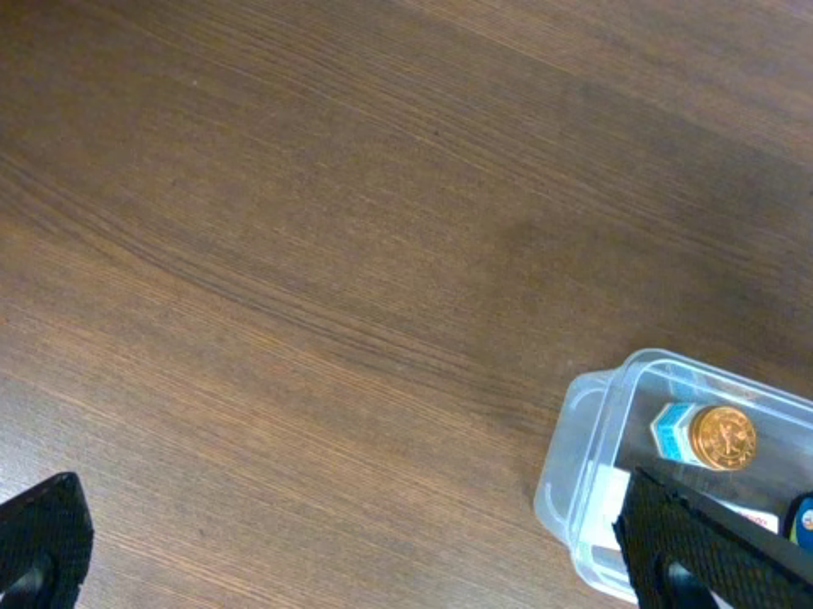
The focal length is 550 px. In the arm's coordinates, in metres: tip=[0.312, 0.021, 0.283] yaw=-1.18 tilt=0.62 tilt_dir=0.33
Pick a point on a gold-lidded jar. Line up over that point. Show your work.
Gold-lidded jar: at (722, 428)
Where the gripper would land: (340, 420)
Error right in the picture ≈ 0.238 m
Error up in the picture ≈ -0.001 m
Picture right, in the arm's axes = (cos(yaw), sin(yaw)) = (cos(-1.18), sin(-1.18)) = (0.381, -0.925)
Picture up, in the arm's axes = (-sin(yaw), cos(yaw)) = (0.925, 0.381)
Move = error right * picture right + error up * picture up = 0.238 * (0.381, -0.925) + (-0.001) * (0.925, 0.381) = (0.090, -0.221) m
New position = tip + move = (0.312, 0.021) + (0.090, -0.221) = (0.402, -0.200) m
Distance to move = sqrt(0.090^2 + (-0.221)^2) = 0.239 m
Lined up already (within 0.02 m)? 0.239 >= 0.02, so no
